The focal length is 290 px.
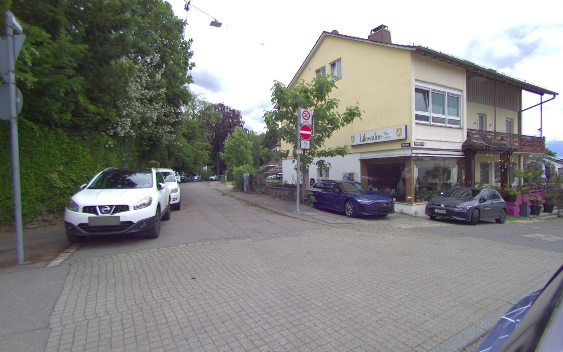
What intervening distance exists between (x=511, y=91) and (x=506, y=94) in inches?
30.0

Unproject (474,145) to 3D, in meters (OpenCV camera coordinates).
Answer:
(9.71, -1.31, 14.40)

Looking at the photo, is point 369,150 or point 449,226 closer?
point 449,226

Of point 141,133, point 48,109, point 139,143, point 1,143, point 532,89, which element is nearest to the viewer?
point 1,143

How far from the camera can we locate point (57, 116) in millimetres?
7719

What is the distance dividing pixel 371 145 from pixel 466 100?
7.80 m

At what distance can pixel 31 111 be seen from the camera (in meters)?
7.21

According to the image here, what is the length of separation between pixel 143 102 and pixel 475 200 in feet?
46.4

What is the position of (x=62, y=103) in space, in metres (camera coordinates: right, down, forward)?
(-5.84, -1.82, 7.91)

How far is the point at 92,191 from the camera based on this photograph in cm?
635

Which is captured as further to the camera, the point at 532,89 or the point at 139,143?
the point at 532,89

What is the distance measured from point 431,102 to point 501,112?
7.33 m

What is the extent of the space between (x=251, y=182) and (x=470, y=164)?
13602mm

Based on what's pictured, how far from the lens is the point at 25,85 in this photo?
620cm

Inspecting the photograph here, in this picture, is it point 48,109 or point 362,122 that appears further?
point 362,122

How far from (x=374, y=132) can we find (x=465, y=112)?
4965mm

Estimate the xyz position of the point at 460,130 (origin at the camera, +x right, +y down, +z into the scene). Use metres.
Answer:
(9.30, -2.04, 14.78)

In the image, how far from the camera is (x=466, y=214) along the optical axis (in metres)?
11.0

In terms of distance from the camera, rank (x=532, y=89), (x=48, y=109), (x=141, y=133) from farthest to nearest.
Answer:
(x=532, y=89) > (x=141, y=133) > (x=48, y=109)

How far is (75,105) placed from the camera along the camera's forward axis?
8394 mm

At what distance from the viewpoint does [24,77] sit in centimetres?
533

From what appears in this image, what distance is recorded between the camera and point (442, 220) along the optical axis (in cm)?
1143

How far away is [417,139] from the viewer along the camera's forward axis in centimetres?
1288
